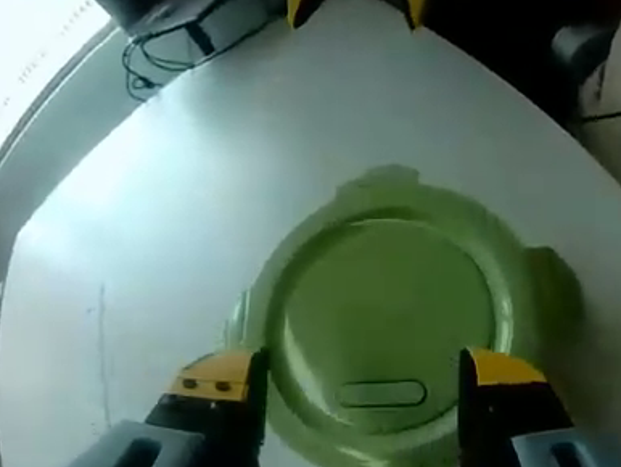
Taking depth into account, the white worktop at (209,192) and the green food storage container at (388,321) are 11.7 inches apart.
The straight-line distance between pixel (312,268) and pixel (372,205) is 2.0 inches.
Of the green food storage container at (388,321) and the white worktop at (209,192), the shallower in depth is the green food storage container.
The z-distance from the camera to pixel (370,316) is 6.9 inches.
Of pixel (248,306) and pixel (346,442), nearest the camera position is pixel (346,442).
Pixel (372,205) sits 7.9 inches from the camera.
